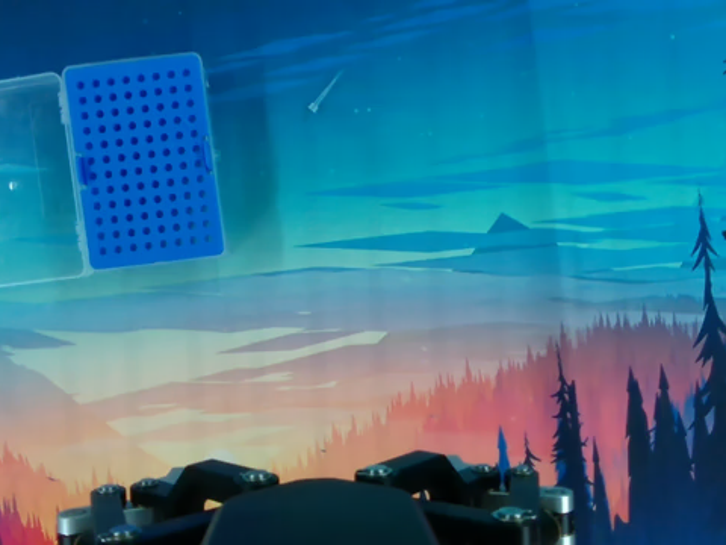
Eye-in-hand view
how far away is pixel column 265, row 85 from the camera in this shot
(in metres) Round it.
Pixel column 265, row 85 appears at a camera distance of 0.44 m.
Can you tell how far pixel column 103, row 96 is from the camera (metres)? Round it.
Pixel column 103, row 96 is at a depth of 0.40 m.
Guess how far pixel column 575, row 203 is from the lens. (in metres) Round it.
Relative to the camera, pixel column 575, row 203 sits at a depth of 0.46 m.
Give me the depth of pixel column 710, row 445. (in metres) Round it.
In this image, the depth of pixel column 710, row 445 is roughly 0.46 m.
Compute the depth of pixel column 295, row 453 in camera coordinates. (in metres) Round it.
Pixel column 295, row 453 is at a depth of 0.44 m.
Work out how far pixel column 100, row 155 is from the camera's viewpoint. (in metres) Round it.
Seen from the camera, pixel column 100, row 155 lies at a depth of 0.40 m.
